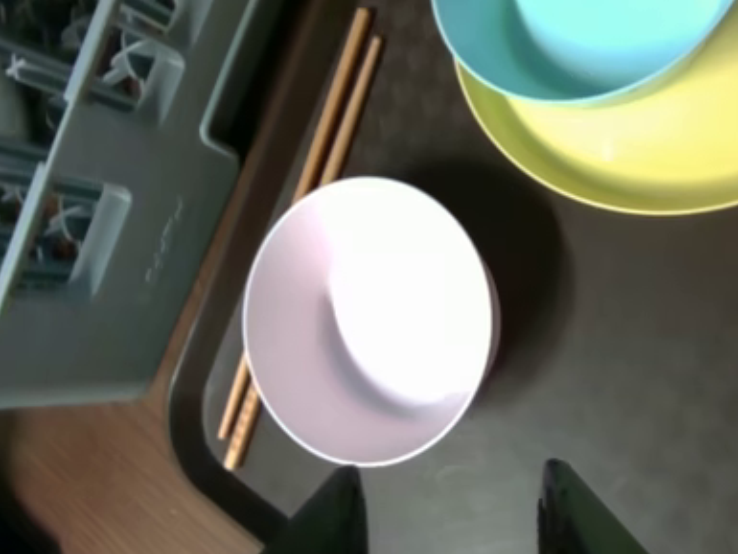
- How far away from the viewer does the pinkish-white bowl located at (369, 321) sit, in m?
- The estimated depth of the pinkish-white bowl located at (369, 321) from the camera is 0.306 m.
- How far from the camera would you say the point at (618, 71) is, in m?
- Relative to the camera, the point at (618, 71) sits at a depth of 0.250 m.
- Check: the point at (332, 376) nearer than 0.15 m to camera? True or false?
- False
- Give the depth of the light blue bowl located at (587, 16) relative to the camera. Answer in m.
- From where the picture was taken, the light blue bowl located at (587, 16) is about 0.259 m away.
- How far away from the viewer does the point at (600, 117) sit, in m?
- From the lens, the point at (600, 117) is about 0.256 m away.
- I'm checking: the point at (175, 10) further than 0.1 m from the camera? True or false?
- True
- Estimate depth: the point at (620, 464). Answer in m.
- The camera's distance to the point at (620, 464) comes out to 0.246 m.
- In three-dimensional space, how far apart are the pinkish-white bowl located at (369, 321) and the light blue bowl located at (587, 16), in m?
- The pinkish-white bowl located at (369, 321) and the light blue bowl located at (587, 16) are 0.169 m apart.
